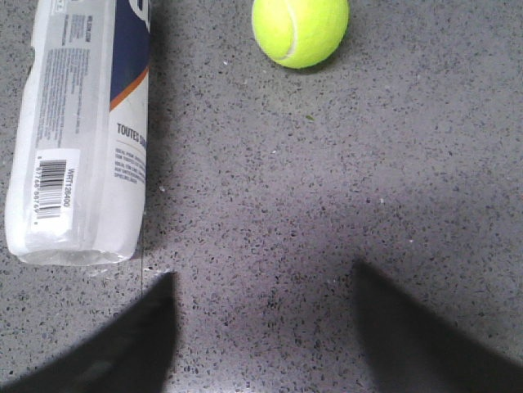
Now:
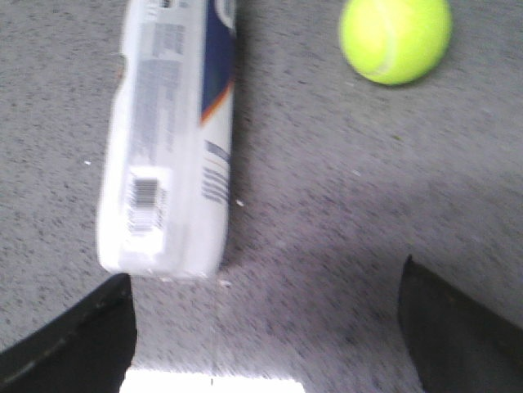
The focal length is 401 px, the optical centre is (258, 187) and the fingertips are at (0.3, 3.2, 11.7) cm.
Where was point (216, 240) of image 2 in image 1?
[131, 219]
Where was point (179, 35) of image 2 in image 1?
[87, 24]
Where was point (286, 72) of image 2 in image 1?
[205, 63]
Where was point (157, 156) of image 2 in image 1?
[64, 139]
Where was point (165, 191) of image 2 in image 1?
[73, 171]
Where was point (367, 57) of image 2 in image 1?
[275, 42]
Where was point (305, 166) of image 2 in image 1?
[225, 149]
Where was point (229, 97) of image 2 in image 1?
[144, 84]
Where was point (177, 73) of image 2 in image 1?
[85, 59]
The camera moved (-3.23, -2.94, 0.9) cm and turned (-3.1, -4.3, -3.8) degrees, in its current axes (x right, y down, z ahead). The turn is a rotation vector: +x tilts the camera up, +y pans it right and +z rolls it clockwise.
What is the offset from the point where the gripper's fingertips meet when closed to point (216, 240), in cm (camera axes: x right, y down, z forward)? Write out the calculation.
In image 1: (131, 219)
Lens distortion: small
With the camera's turn undone = (131, 219) rotated by (3.1, 4.3, 3.8) degrees = (163, 190)
Shift in x = 163 - 216 = -53 px
Pixels from centre = 163 - 258 = -95 px
Depth = (focal length × move right - pixels from centre × move ahead) / shift = (401 × (-3.23) - (-95) × 0.9) / (-53) = (-1295.23 - (-85.5)) / (-53) = -1209.73 / (-53) = 22.8 cm
Right of the camera = (x - centre x) × depth / focal length = (216 - 258) × 22.8 / 401 = -2.4 cm
Down from the camera = (y - centre y) × depth / focal length = (240 - 187) × 22.8 / 401 = 3.0 cm
From the fingertips = (right, down, depth) - fingertips = (-2.4, 3.0, 22.8) - (0.3, 3.2, 11.7) = (-2.7, -0.2, 11.1) cm
Between the fingers? no
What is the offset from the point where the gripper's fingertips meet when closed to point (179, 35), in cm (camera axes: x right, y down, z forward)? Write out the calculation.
In image 1: (87, 24)
Lens distortion: small
With the camera's turn undone = (87, 24) rotated by (3.1, 4.3, 3.8) degrees = (130, -7)
Shift in x = 130 - 179 = -49 px
Pixels from centre = 130 - 258 = -128 px
Depth = (focal length × move right - pixels from centre × move ahead) / shift = (401 × (-3.23) - (-128) × 0.9) / (-49) = (-1295.23 - (-115.2)) / (-49) = -1180.03 / (-49) = 24.1 cm
Right of the camera = (x - centre x) × depth / focal length = (179 - 258) × 24.1 / 401 = -4.7 cm
Down from the camera = (y - centre y) × depth / focal length = (35 - 187) × 24.1 / 401 = -9.1 cm
From the fingertips = (right, down, depth) - fingertips = (-4.7, -9.1, 24.1) - (0.3, 3.2, 11.7) = (-5.0, -12.3, 12.4) cm
Between the fingers? no
